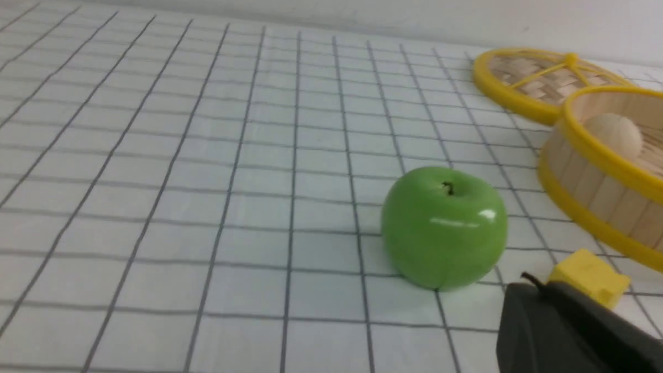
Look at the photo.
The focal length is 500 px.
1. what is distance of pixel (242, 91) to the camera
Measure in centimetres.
53.1
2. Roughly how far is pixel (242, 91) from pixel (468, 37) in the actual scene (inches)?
16.1
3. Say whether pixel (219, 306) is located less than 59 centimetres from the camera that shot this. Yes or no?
yes
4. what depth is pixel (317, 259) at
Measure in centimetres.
33.4
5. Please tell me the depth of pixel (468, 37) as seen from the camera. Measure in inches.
30.3
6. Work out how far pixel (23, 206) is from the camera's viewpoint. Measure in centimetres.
34.2
